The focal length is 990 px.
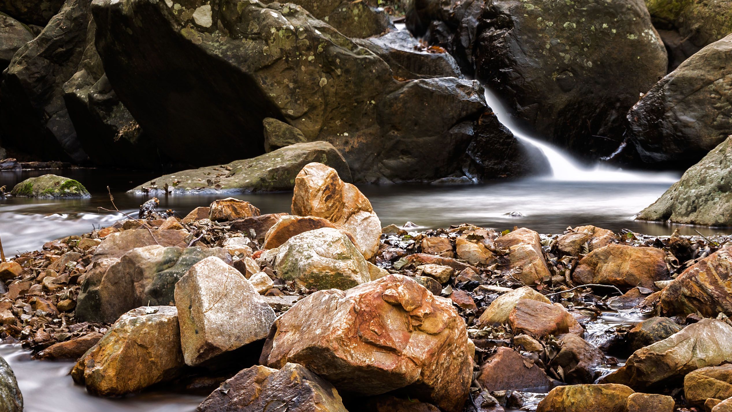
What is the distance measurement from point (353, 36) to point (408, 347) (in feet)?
28.3

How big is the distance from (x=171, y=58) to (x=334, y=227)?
5341 millimetres

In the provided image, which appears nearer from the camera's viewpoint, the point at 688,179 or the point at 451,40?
the point at 688,179

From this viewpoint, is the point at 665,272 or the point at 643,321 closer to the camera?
the point at 643,321

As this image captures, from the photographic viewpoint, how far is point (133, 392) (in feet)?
14.2

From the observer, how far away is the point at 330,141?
10758mm

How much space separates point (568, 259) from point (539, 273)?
591 mm

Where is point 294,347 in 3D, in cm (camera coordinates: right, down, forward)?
(-28, 57, 396)

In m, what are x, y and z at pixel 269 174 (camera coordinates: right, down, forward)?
(-0.95, -0.32, 9.73)

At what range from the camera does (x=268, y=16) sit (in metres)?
10.5

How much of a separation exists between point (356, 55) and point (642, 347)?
22.4 ft

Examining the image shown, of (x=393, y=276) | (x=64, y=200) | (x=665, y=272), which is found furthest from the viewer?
(x=64, y=200)

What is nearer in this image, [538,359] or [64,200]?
[538,359]

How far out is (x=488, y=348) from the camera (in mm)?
4600

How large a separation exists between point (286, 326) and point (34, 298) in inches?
82.7

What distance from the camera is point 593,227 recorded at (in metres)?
6.82

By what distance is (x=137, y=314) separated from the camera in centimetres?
451

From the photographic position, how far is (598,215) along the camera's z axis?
886 cm

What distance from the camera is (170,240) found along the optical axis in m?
6.49

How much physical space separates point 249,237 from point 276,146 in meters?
3.88

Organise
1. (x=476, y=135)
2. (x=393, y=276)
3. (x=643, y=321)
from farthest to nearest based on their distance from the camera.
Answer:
(x=476, y=135)
(x=643, y=321)
(x=393, y=276)

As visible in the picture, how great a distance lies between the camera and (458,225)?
25.9 ft

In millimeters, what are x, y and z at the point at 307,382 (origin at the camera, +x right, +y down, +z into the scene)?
(-226, 689, 3853)
